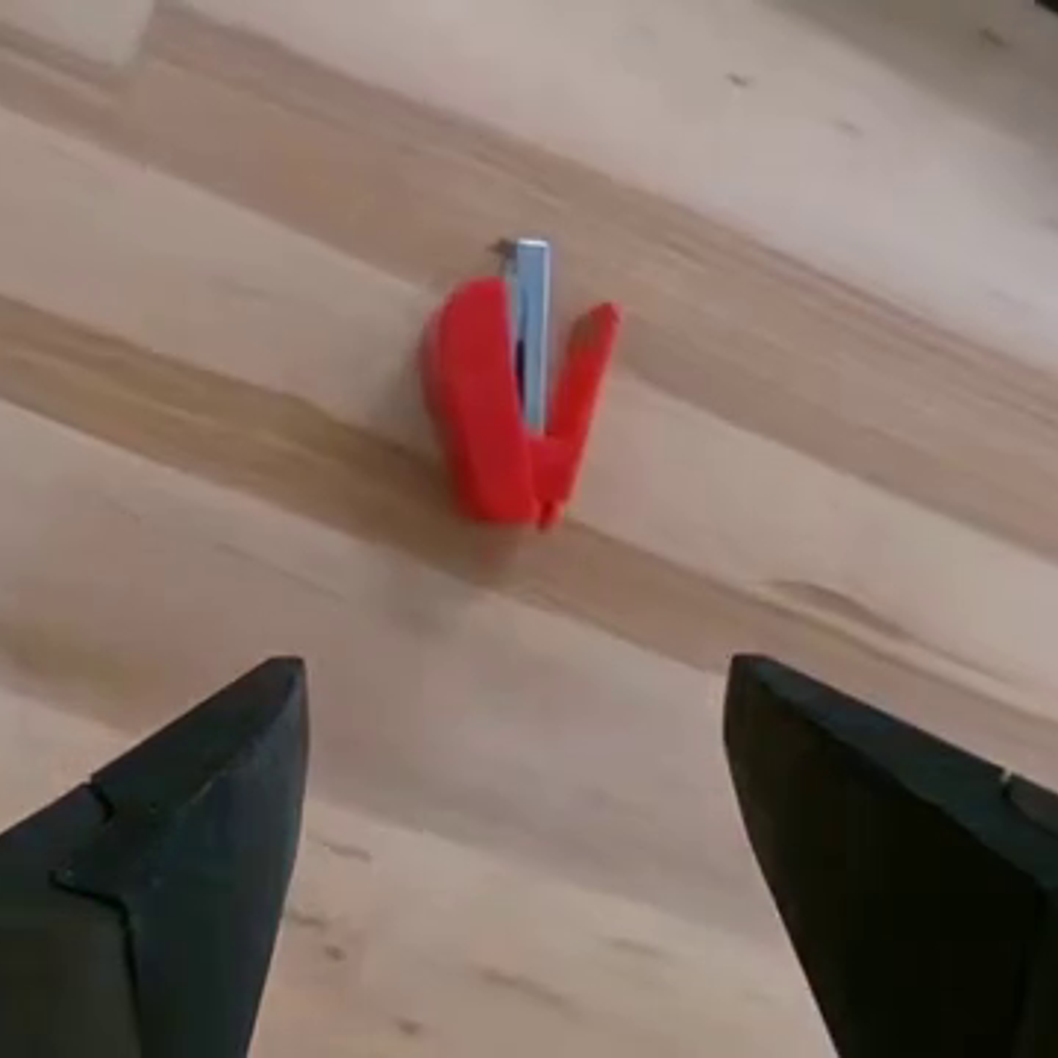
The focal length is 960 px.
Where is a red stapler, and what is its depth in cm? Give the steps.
Position in the image: (512, 430)
Opposite edges: (472, 515), (547, 246)
Span in the image = sqrt((547 - 472)^2 + (515 - 246)^2) = 279 px
Real span: about 4.9 cm
Depth = focal length * real span / span in the image = 960 * 4.9 / 279 = 16.9 cm
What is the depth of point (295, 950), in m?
0.164
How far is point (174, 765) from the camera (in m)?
0.077
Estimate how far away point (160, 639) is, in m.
0.159
